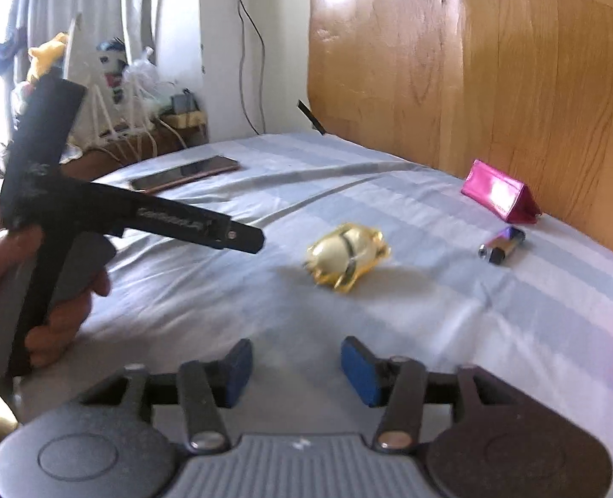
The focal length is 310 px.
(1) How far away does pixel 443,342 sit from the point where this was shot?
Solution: I'd estimate 6.4 in.
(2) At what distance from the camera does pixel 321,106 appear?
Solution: Maybe 24.9 in.
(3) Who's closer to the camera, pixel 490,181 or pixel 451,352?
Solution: That's pixel 451,352.
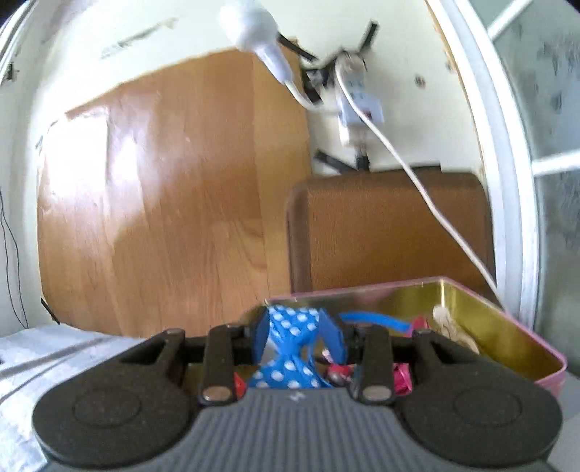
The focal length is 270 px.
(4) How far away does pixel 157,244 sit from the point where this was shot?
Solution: I'd estimate 17.5 in.
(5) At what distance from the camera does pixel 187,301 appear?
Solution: Maybe 18.2 in.
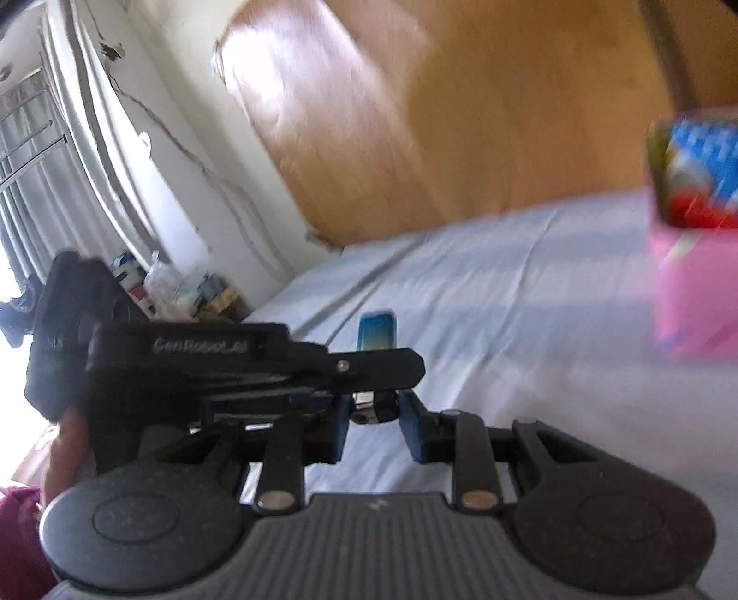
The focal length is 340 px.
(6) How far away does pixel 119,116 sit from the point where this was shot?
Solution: I'd estimate 24.8 in.
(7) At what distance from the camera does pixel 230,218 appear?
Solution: Maybe 32.2 in.
